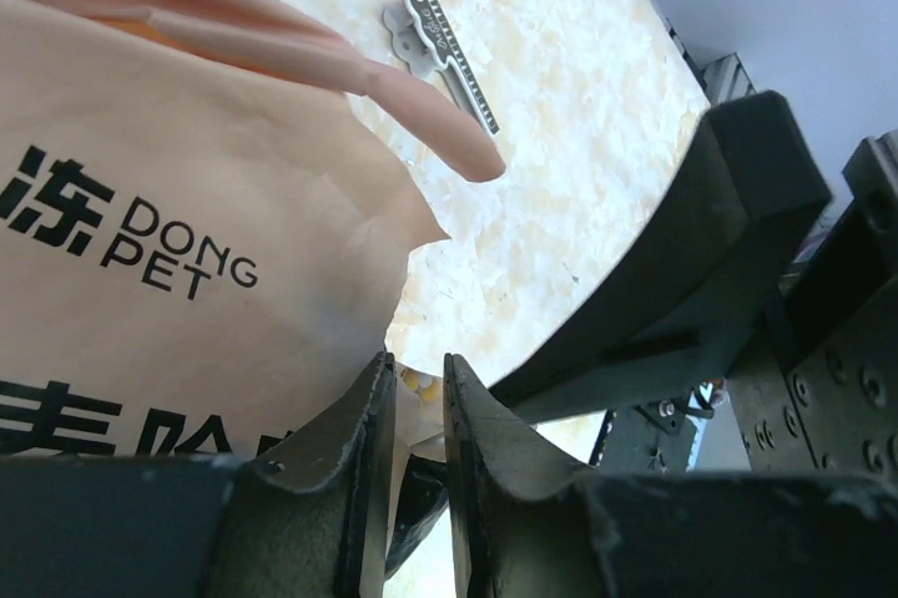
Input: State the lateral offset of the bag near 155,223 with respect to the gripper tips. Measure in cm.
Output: Best guess: 5.4 cm to the left.
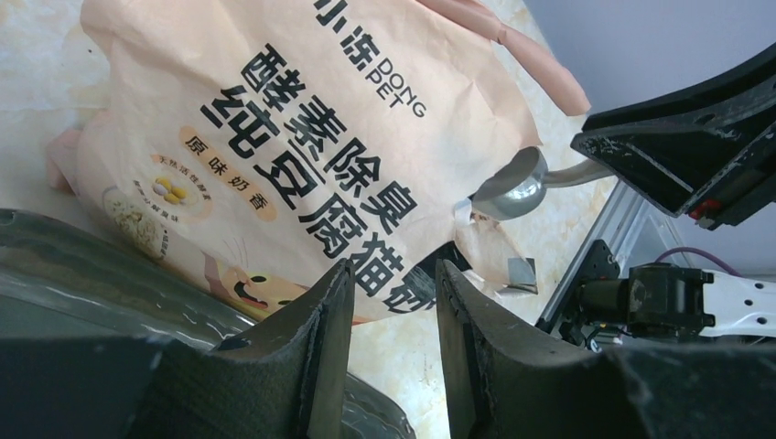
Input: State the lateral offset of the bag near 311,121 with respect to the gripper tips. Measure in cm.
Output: Best guess: 3.6 cm to the left.
